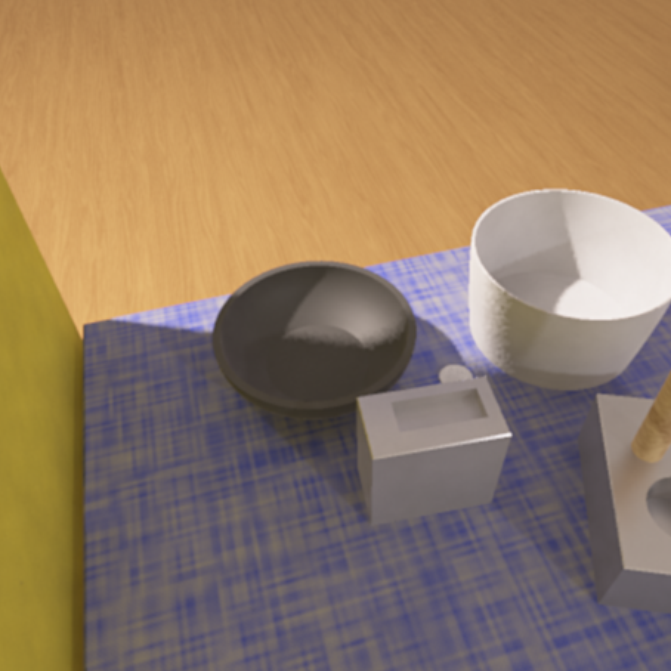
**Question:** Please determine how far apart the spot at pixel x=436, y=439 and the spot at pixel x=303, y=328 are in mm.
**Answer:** roughly 149 mm

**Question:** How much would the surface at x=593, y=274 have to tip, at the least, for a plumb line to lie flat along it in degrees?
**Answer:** roughly 8 deg

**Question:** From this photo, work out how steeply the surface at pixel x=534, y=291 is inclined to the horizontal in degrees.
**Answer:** roughly 0 deg

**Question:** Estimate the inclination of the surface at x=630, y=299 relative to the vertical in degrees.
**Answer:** roughly 8 deg

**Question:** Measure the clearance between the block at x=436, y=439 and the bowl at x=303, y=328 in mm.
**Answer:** roughly 16 mm

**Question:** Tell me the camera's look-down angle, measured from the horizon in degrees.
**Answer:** roughly 47 deg

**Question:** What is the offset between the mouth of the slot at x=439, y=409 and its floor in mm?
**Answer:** roughly 7 mm

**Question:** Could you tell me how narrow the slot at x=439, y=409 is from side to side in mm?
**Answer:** roughly 17 mm

